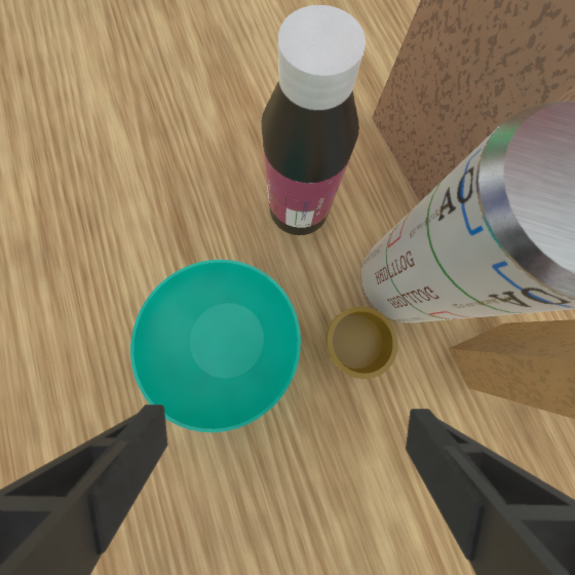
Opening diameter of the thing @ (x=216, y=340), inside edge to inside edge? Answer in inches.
3.8

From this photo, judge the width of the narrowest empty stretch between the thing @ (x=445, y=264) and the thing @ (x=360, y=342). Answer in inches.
0.2

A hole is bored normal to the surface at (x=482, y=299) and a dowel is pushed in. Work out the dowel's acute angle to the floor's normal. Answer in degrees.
90

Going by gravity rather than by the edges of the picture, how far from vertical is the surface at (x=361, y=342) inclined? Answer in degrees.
90

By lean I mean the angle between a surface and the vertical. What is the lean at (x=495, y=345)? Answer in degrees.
0

